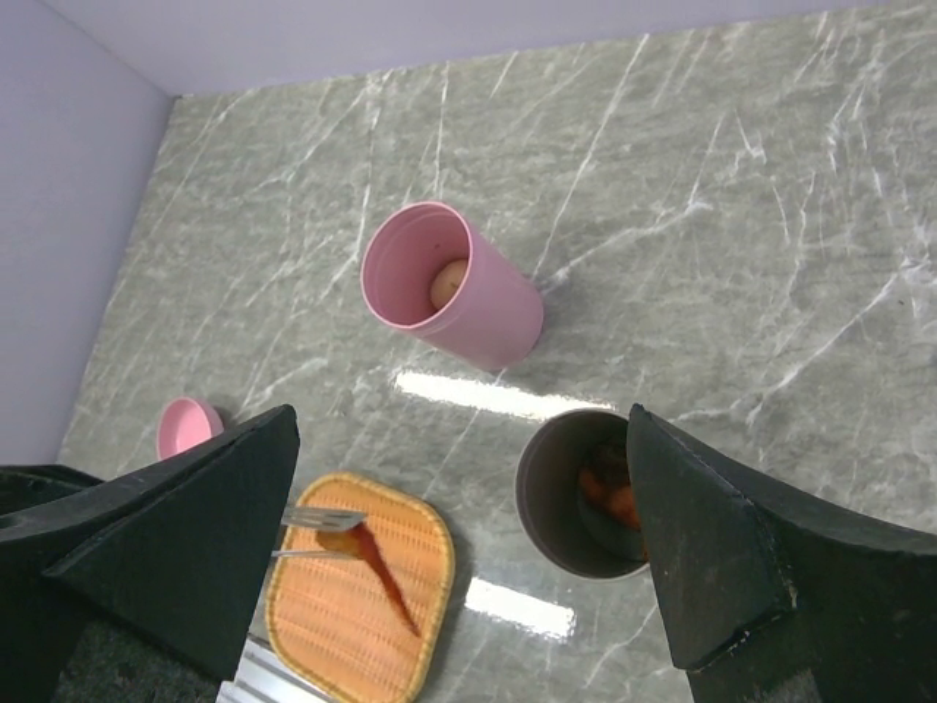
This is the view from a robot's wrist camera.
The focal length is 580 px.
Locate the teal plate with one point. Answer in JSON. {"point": null}
Is the gripper to the left of the grey cup near (600, 491) in the image? Answer in JSON. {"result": true}
